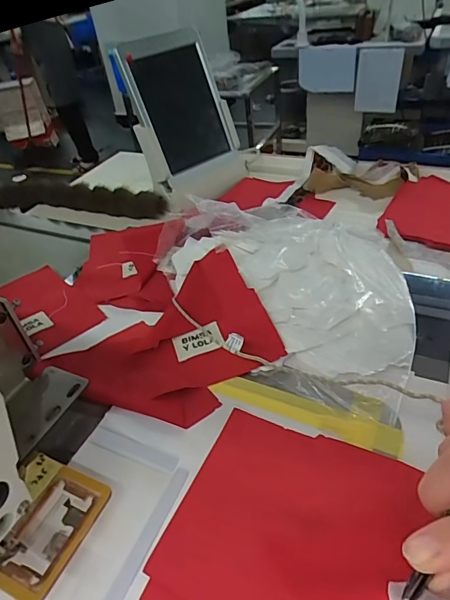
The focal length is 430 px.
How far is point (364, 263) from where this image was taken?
1.496ft

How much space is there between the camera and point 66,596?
0.28 m

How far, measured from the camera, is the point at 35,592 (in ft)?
0.86

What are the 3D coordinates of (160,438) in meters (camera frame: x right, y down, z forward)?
(-0.054, 0.117, 0.359)

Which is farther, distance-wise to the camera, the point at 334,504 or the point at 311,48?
the point at 311,48

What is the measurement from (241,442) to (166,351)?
124mm

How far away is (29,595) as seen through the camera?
26.3cm

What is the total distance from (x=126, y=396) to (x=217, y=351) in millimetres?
95

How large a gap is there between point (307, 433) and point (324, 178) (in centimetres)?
45.9

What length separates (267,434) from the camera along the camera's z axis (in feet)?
1.16

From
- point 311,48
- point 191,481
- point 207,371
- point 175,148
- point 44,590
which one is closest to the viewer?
point 44,590

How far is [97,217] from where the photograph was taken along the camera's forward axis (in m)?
0.71

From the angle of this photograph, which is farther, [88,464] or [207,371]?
[207,371]

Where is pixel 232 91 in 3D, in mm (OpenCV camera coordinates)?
(35, -985, 2013)

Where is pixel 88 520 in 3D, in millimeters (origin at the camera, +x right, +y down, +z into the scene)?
(-94, 152, 293)

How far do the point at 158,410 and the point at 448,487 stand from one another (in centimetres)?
25.5

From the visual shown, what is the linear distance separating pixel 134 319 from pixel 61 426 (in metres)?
0.14

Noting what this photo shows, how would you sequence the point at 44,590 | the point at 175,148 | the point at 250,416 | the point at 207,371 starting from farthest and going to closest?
the point at 175,148, the point at 207,371, the point at 250,416, the point at 44,590

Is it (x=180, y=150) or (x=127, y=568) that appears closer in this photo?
(x=127, y=568)

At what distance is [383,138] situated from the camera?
2.20 metres

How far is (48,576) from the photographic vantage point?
0.27m

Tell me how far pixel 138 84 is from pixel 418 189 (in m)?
0.45

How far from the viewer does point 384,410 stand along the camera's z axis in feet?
1.17
